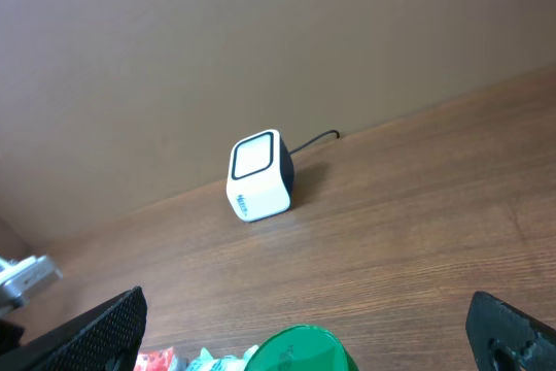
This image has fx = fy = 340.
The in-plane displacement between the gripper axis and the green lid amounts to 0.2cm left and 9.1cm down.
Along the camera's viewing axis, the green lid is 18.8cm out.
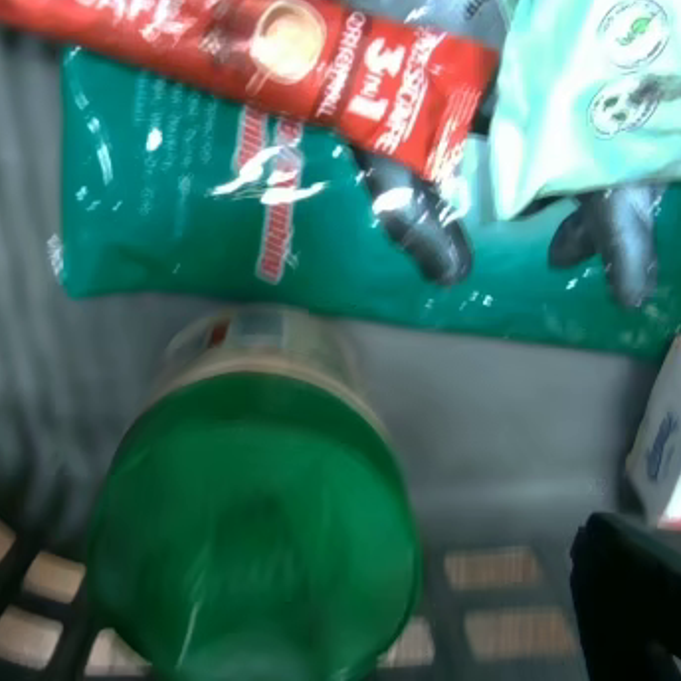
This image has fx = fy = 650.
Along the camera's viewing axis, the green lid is 12.0cm out.
